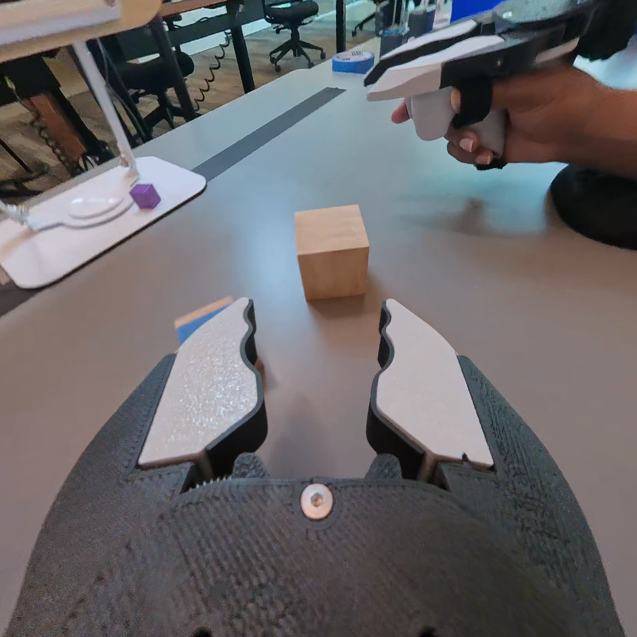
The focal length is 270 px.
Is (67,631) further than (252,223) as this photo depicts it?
No

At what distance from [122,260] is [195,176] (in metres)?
0.156

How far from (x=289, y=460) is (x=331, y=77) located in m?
0.717

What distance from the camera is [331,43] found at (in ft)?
11.367

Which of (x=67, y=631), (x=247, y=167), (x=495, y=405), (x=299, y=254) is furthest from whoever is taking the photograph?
(x=247, y=167)

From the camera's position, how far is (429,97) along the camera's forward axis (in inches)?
8.38

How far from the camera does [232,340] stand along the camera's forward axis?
0.316 ft

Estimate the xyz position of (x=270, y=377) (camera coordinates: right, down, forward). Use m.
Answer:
(-0.034, 0.041, 0.189)

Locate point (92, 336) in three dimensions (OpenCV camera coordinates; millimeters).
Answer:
(-188, 15, 222)

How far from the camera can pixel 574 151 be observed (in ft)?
0.761

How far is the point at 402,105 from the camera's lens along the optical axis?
10.02 inches

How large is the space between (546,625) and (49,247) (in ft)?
1.398

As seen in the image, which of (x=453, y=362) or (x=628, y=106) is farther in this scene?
(x=628, y=106)

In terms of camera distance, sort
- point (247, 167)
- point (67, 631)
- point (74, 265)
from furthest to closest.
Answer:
point (247, 167)
point (74, 265)
point (67, 631)

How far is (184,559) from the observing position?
43 mm

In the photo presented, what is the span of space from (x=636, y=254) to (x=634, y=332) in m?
0.089

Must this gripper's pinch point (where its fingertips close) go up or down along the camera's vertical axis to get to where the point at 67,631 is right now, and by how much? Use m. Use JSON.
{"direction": "down", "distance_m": 0.051}

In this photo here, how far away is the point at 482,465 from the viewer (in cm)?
6.0

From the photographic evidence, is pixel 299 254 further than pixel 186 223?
No

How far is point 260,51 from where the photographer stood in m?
3.633

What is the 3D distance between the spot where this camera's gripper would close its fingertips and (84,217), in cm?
33.3

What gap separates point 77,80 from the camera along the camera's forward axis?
307.0 cm

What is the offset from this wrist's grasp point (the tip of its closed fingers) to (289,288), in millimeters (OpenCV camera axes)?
(-25, -18, 91)

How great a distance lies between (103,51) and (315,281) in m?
1.481

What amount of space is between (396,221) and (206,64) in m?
4.846

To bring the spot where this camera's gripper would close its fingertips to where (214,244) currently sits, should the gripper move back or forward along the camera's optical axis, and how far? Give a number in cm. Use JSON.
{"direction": "forward", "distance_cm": 13.3}

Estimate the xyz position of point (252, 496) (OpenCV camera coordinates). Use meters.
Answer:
(-0.012, 0.033, 0.050)
